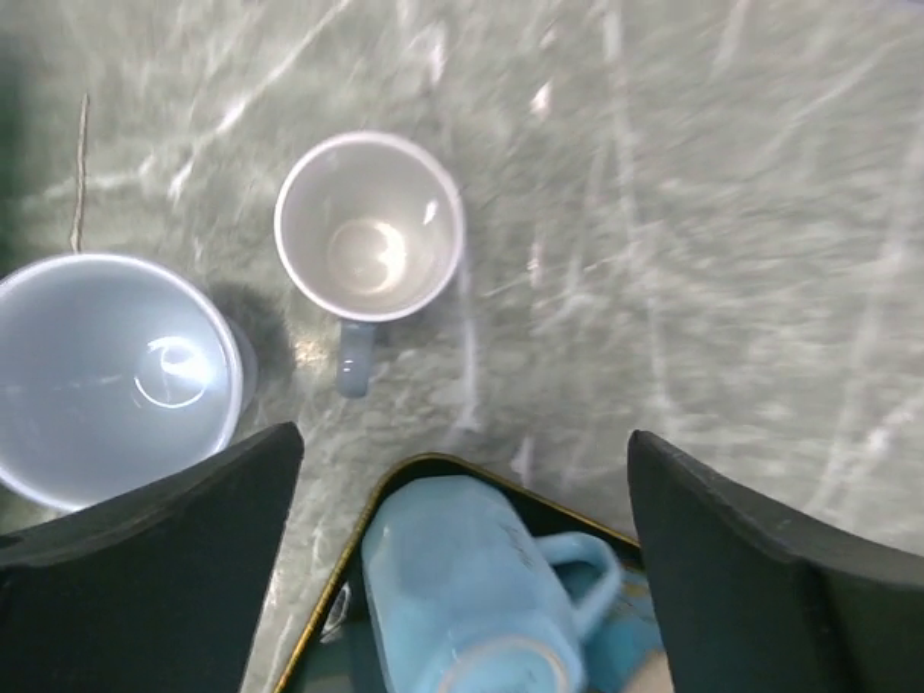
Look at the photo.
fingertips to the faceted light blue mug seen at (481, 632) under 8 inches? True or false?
true
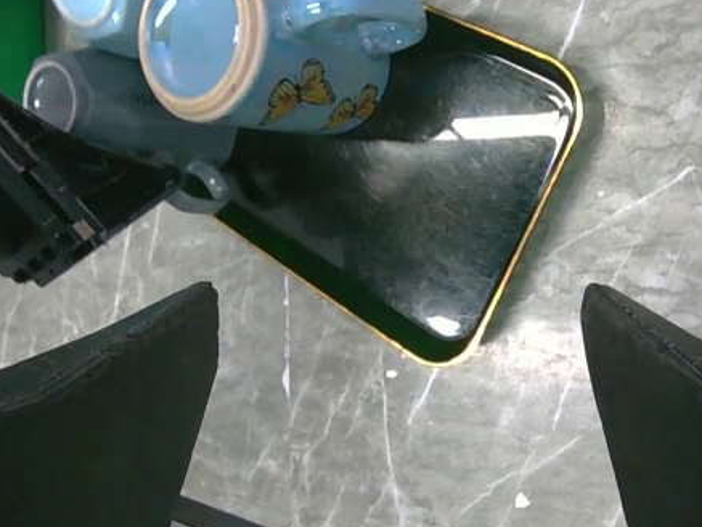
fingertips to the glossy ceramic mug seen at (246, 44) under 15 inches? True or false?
true
